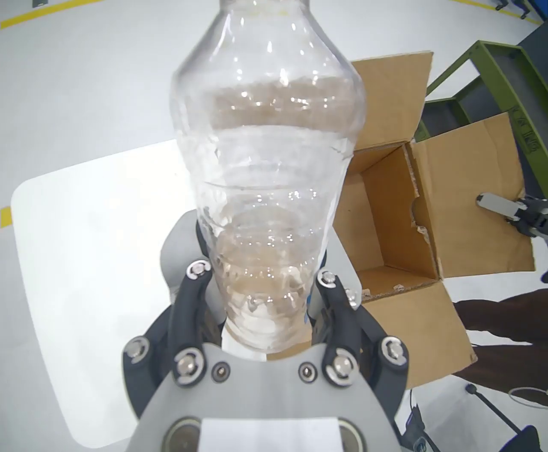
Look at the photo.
Query: what is distance of pixel <146, 33> to the camera
Result: 124.2cm
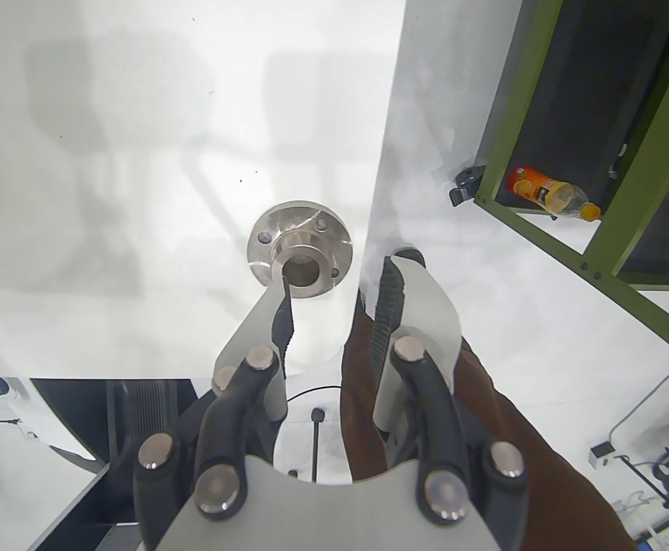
Query: what is distance of the orange drink bottle @ <550, 194> to the camera
Result: 57.3cm
